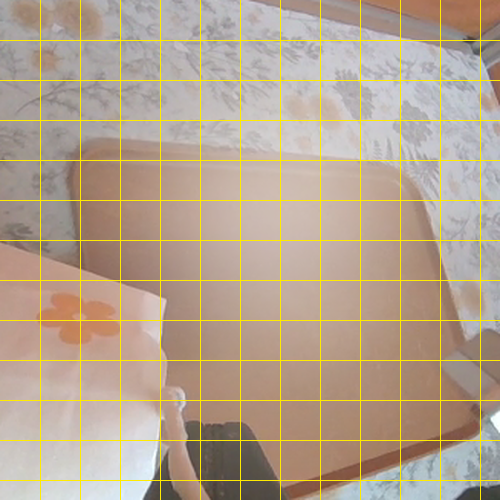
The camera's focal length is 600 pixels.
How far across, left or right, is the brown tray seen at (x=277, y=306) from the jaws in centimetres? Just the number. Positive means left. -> -5.6
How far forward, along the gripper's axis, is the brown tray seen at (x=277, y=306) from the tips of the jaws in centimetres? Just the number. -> 33.7
